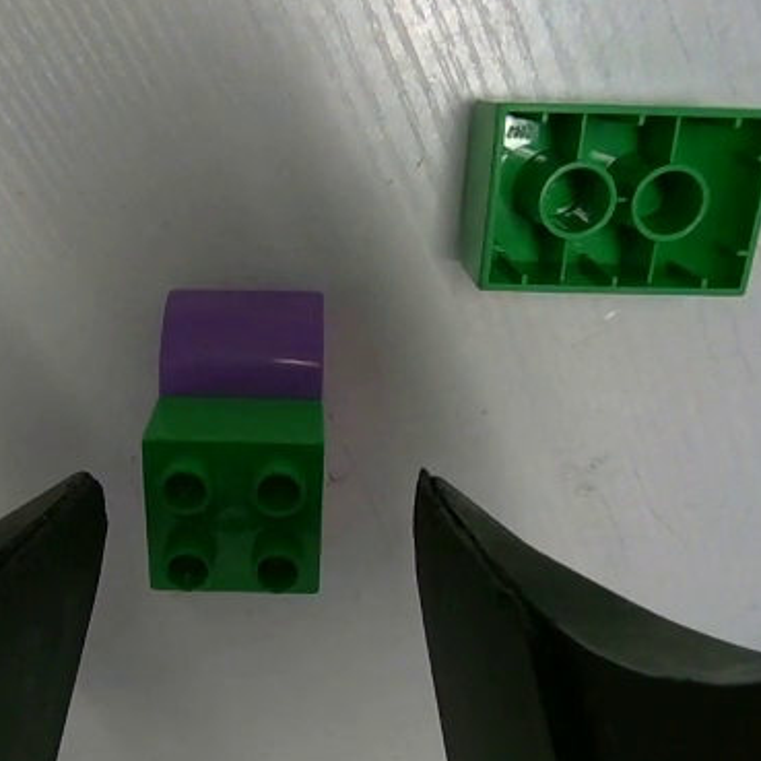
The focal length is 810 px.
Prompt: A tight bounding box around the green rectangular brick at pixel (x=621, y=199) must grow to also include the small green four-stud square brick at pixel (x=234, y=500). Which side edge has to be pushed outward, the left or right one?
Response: Left

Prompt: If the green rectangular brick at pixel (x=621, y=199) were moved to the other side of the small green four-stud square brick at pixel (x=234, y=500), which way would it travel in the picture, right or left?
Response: Left

